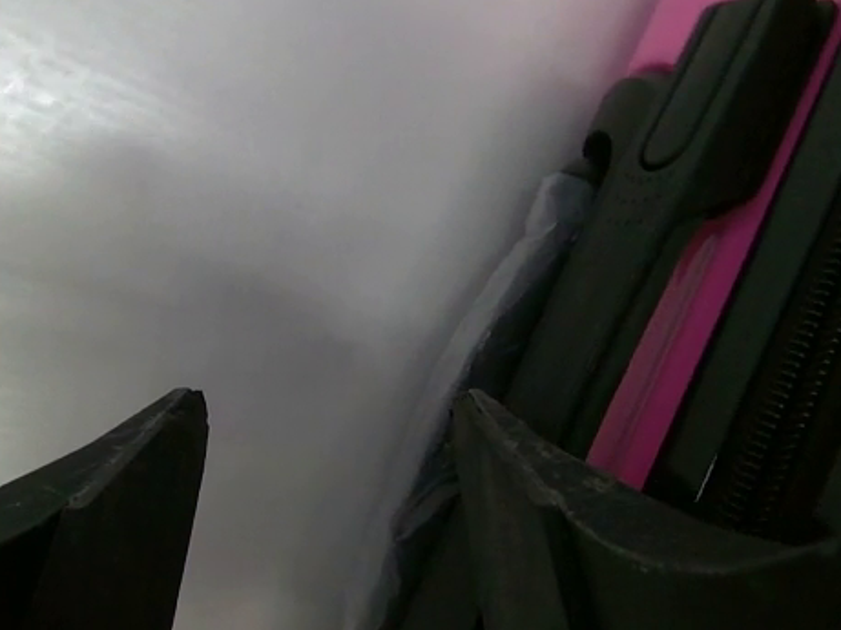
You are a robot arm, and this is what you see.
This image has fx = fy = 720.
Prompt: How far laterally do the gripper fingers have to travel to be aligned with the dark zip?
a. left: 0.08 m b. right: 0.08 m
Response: b.

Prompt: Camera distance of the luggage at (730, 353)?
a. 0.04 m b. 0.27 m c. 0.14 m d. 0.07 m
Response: c.

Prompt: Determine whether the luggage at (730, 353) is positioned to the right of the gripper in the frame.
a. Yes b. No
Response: a.

